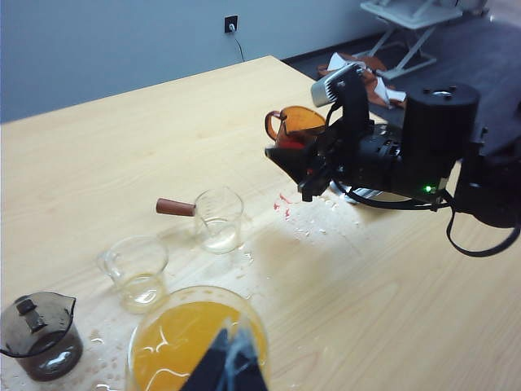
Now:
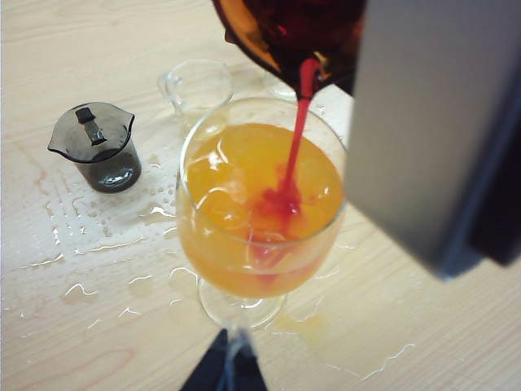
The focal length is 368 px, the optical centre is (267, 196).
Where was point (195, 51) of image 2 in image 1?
[130, 224]
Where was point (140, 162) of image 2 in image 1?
[82, 340]
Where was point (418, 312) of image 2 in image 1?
out of view
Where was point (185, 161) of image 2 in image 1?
[132, 350]
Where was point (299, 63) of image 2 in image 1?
moved
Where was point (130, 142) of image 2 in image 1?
[72, 325]
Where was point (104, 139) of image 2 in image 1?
[45, 324]
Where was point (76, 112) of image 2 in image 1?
[18, 306]
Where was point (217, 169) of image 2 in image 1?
[160, 352]
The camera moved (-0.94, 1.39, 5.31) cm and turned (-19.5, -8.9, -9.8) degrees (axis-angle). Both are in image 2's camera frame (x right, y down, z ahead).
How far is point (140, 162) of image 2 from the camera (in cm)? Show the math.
Same point in image 1: (82, 340)
Lens distortion: small
With the camera's turn undone = (82, 340) rotated by (19.5, 8.9, 9.8) degrees = (148, 179)
Shift in y = 179 - 162 = 17 px
Pixels from centre = 179 - 196 = -17 px
Depth = (focal length × move down - pixels from centre × move ahead) / shift = (368 × 1.39 - (-17) × 5.31) / 17 = (511.52 - (-90.27)) / 17 = 601.79 / 17 = 35.4 cm
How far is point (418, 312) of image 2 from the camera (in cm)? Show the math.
Same point in image 1: out of view, so can't triangulate
Depth by eye ≈ 32.2 cm
